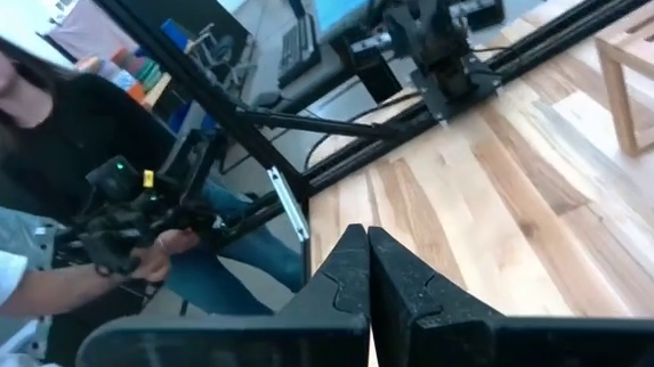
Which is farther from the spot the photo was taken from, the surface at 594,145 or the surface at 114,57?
The surface at 114,57
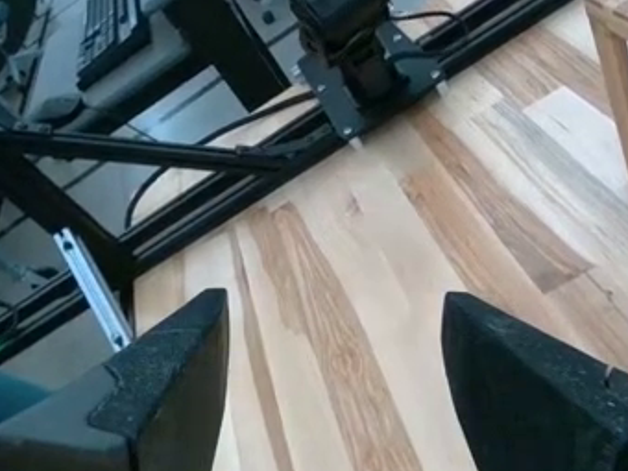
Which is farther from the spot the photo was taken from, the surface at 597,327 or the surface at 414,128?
The surface at 414,128
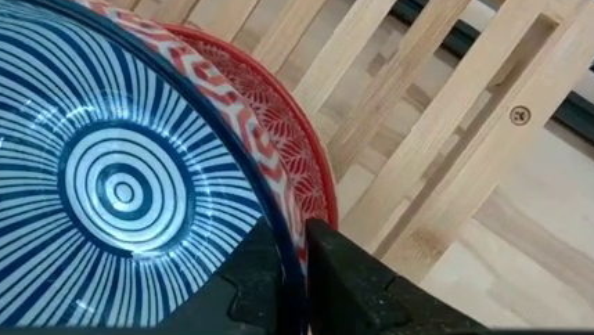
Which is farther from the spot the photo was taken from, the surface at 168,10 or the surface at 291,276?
The surface at 168,10
